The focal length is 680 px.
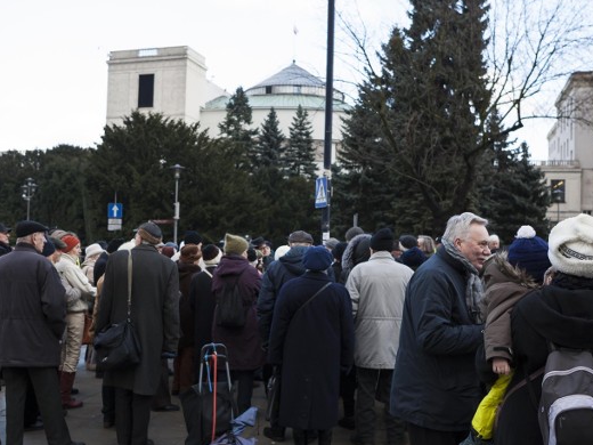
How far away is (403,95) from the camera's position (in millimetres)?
16858

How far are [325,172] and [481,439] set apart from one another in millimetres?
9408

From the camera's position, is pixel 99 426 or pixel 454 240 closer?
pixel 454 240

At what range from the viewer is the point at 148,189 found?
1690 inches

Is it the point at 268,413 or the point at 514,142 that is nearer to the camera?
the point at 268,413

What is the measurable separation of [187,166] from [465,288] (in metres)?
41.6

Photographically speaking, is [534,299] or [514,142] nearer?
[534,299]

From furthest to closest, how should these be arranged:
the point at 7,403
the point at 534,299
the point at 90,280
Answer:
1. the point at 90,280
2. the point at 7,403
3. the point at 534,299

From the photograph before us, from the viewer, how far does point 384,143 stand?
20053 millimetres

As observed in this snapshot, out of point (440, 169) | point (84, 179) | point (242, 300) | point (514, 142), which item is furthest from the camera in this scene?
point (84, 179)

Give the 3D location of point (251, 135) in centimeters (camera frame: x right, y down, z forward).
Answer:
(-462, -894, 6963)

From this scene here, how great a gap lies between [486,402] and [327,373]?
2.73m

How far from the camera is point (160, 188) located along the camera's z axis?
43303 millimetres

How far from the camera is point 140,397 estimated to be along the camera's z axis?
6.04 m

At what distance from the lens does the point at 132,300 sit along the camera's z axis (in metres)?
6.05

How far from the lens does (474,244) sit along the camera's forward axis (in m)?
4.20

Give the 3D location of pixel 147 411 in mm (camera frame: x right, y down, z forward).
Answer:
(-1341, 1700, 6136)

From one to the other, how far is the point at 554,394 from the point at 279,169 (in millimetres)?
57476

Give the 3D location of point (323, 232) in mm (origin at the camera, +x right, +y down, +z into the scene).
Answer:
(490, 177, 12469)

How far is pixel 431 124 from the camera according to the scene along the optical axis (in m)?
17.2

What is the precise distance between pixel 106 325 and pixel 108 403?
1321 mm

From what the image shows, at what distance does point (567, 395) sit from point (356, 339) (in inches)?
157

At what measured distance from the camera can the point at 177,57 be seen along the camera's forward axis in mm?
79065
